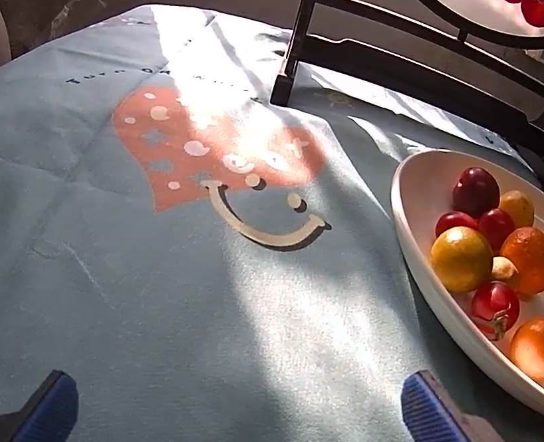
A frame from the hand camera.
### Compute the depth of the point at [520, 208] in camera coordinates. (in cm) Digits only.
28

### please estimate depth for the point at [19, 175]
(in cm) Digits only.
21

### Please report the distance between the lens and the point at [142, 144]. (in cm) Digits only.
26

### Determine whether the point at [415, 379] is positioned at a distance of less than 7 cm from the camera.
Nope

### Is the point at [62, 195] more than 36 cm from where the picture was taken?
Nope

